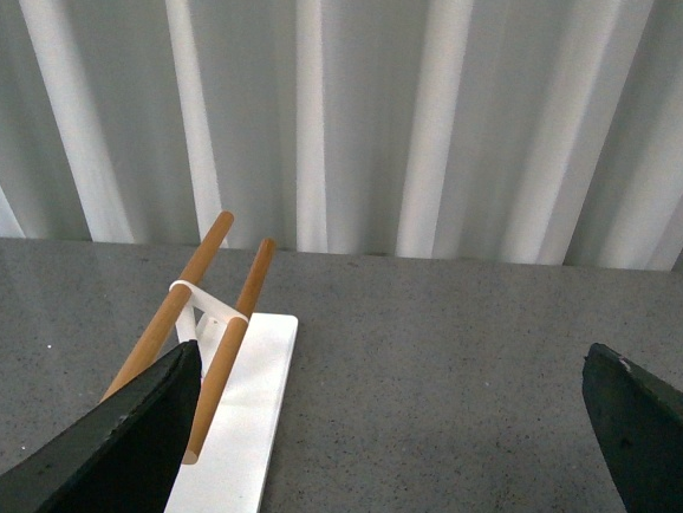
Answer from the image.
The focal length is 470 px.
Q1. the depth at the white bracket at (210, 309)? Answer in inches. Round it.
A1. 14

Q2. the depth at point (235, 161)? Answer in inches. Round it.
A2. 24

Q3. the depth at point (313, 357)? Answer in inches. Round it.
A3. 20

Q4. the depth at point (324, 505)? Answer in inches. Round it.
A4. 14

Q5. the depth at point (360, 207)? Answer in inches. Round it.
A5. 26

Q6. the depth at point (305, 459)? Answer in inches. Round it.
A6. 15

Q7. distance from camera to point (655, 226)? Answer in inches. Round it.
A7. 25

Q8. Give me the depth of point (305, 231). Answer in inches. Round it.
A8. 27

